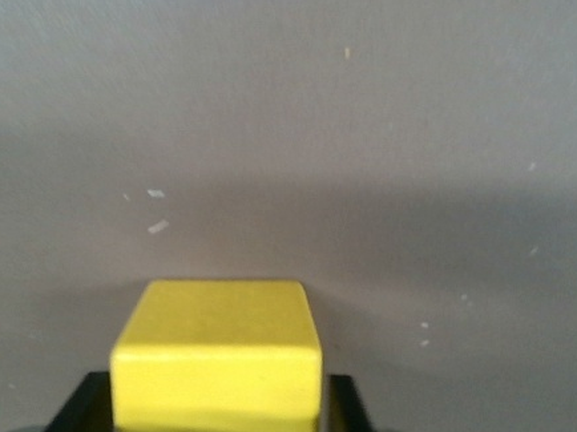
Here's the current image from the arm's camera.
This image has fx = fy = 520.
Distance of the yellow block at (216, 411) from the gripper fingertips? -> About 1.8 in.
